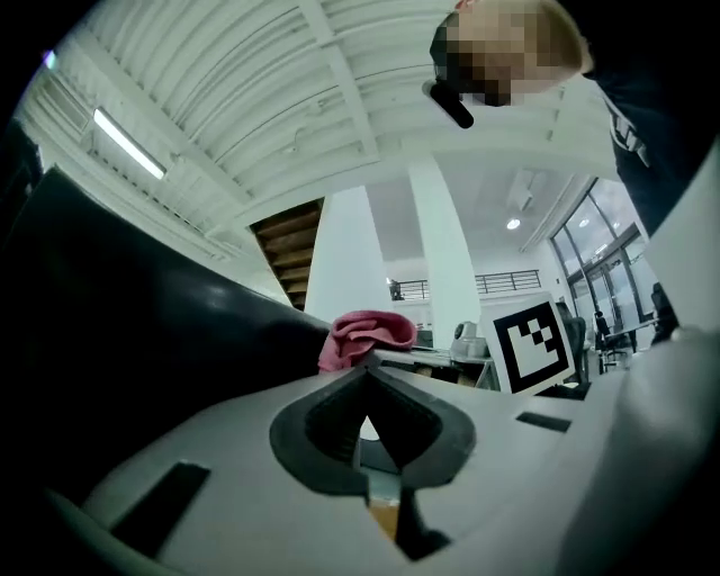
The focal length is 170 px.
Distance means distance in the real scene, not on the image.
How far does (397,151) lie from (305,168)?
1012 mm

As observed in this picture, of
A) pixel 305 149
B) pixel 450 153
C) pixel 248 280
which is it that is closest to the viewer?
pixel 450 153

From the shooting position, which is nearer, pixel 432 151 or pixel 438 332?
pixel 438 332

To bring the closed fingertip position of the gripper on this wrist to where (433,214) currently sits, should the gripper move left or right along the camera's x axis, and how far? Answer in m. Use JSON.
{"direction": "right", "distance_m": 0.396}

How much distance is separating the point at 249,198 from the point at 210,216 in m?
0.97

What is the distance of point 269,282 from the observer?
4150 mm

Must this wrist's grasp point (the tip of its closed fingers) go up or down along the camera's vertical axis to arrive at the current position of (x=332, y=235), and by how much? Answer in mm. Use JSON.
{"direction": "up", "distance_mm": 516}

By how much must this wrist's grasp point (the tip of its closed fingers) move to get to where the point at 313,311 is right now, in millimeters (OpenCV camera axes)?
(-393, 162, 1135)

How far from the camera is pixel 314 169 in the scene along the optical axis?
5.136 feet

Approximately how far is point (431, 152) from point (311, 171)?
1.20 m

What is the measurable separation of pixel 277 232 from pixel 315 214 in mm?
750

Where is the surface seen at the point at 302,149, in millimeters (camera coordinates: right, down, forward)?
(-634, -1368, 1412)

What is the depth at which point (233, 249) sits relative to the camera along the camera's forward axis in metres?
2.61

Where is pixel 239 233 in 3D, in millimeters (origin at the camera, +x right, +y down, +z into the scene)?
(-1948, -769, 2242)

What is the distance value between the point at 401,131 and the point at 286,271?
8.449 ft

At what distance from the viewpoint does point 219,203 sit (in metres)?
1.91

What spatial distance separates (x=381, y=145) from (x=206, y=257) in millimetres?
3574

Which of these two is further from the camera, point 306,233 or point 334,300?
point 306,233

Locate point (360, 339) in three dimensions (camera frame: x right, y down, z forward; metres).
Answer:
(-0.003, 0.050, 0.146)

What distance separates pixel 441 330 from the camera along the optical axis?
0.69 m

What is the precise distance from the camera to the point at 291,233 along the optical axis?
2350 mm

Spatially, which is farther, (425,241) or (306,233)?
(306,233)

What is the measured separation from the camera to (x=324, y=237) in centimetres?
148.8

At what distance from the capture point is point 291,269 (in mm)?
2750

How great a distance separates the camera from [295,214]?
210.9cm

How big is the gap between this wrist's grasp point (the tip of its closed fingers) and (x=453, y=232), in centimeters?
91.8

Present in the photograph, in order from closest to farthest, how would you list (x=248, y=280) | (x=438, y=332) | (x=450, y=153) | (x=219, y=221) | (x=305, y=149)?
(x=438, y=332) → (x=450, y=153) → (x=305, y=149) → (x=219, y=221) → (x=248, y=280)
